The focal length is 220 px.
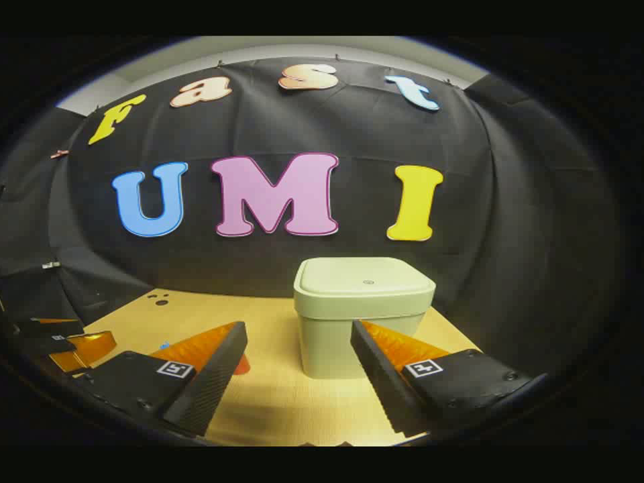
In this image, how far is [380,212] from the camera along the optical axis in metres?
0.645

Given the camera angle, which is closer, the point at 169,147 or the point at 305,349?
the point at 305,349

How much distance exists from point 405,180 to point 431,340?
54.1 cm

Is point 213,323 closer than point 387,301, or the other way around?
point 387,301

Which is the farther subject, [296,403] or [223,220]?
[223,220]

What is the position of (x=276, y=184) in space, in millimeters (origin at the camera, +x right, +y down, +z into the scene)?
(-127, -188, 578)

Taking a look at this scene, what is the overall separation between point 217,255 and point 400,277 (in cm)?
60.2

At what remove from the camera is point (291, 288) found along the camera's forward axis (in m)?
0.791

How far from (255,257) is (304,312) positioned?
1.508ft

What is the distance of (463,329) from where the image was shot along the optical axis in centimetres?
76.2

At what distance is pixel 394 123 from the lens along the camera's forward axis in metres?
0.539

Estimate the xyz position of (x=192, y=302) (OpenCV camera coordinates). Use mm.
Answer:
(-553, 298, 752)

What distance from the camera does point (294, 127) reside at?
53.0 cm

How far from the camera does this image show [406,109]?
20.57 inches

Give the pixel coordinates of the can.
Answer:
(241, 365)

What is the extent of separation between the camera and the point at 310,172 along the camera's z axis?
57.4cm

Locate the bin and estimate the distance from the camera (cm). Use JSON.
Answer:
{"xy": [329, 337], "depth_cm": 28.6}

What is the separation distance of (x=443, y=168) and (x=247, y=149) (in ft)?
2.074

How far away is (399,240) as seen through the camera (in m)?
0.690
